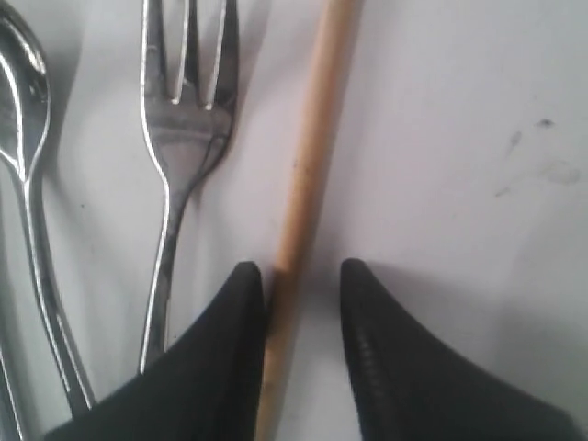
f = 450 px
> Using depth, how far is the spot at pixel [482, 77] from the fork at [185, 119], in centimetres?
Approx. 7.5 cm.
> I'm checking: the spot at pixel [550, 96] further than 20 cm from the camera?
Nope.
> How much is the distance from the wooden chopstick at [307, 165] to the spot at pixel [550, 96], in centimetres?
Approx. 6.3 cm.
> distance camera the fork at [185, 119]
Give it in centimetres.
Approx. 11.4 cm.
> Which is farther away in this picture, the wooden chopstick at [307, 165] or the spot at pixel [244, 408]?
The wooden chopstick at [307, 165].
